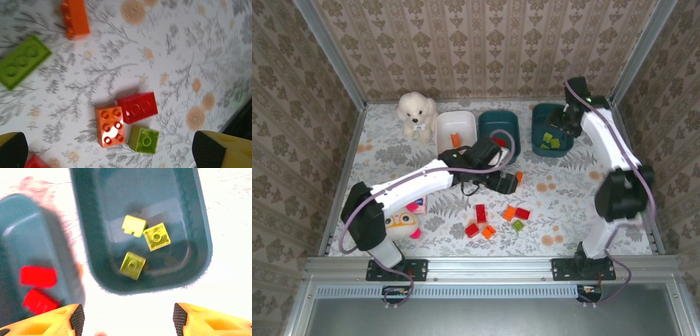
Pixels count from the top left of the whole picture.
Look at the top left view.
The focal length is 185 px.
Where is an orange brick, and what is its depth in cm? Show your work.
Position in the image: (75, 16)
Opposite edges: (63, 18), (87, 13)
Apparent size = √((87 - 63)² + (18 - 13)²) = 25 px
Real size ≈ 2.8 cm
Distance = focal length · real size / apparent size = 185 · 2.8 / 25 = 20.7 cm
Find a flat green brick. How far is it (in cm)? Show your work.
Position in the image: (20, 61)
Opposite edges: (11, 52), (30, 72)
Apparent size = √((30 - 11)² + (72 - 52)²) = 28 px
Real size ≈ 3.0 cm
Distance = focal length · real size / apparent size = 185 · 3.0 / 28 = 19.8 cm
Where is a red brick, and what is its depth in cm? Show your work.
Position in the image: (138, 107)
Opposite edges: (134, 94), (141, 119)
Apparent size = √((141 - 134)² + (119 - 94)²) = 26 px
Real size ≈ 3.4 cm
Distance = focal length · real size / apparent size = 185 · 3.4 / 26 = 24.2 cm
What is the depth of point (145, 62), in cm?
27.6
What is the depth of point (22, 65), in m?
0.208
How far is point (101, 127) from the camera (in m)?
0.228
